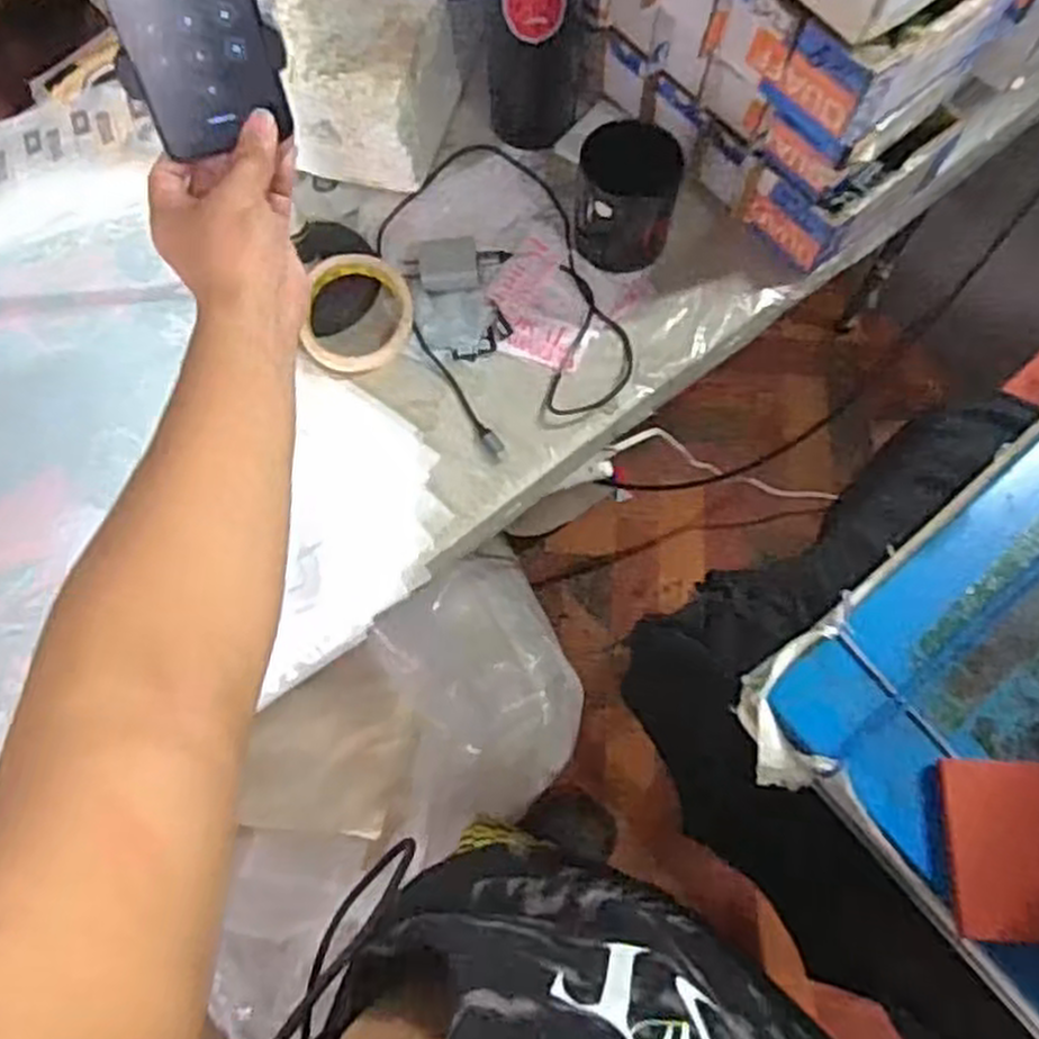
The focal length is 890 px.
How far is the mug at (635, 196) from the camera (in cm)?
72.5
